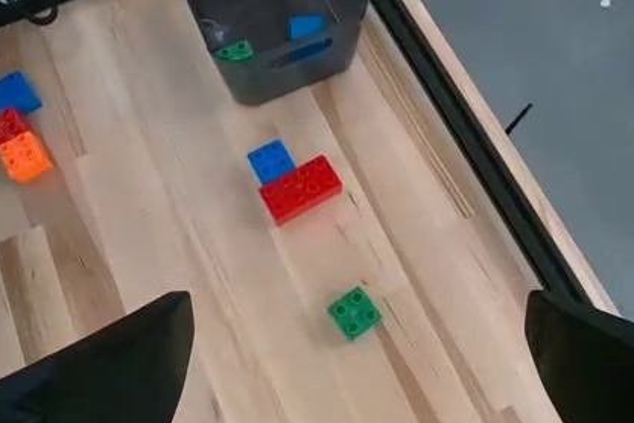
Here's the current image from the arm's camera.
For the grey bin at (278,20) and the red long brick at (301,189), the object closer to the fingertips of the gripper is the red long brick.
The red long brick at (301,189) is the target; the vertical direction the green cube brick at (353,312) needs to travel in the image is up.
